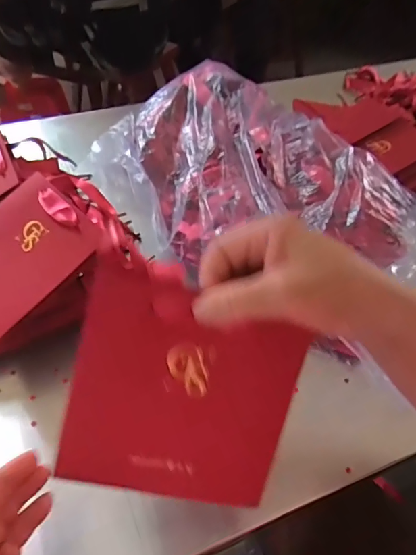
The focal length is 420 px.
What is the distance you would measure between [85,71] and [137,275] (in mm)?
1995

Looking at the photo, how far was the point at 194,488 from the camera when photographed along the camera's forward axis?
0.28 meters

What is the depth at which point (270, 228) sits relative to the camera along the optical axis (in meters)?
0.26

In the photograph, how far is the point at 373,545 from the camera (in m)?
0.48

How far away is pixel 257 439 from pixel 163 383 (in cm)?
7.6

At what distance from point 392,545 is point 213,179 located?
0.47 metres

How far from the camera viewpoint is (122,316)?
9.87 inches

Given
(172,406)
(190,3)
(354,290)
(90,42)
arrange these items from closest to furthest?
(354,290), (172,406), (90,42), (190,3)

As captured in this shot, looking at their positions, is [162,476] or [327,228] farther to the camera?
[327,228]

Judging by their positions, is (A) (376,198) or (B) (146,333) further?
(A) (376,198)

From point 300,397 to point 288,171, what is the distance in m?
0.28

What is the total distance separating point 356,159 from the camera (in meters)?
0.50

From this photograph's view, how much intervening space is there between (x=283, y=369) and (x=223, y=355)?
0.04m

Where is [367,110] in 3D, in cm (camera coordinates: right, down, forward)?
(25.9, -27.2, 68.9)

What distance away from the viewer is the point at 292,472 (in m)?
0.55

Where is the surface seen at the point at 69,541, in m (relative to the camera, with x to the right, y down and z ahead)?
(-0.217, 0.415, 0.666)

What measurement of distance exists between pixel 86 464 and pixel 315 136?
0.47 meters

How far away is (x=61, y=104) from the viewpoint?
2.09 m

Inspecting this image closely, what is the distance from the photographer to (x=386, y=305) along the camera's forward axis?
24.5 cm

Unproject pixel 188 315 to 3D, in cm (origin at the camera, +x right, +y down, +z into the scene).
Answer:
(-1.2, 2.3, 25.5)

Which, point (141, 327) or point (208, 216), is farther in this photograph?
point (208, 216)

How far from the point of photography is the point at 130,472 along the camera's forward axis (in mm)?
271

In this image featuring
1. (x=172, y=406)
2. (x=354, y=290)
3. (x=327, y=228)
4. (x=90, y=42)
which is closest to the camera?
(x=354, y=290)
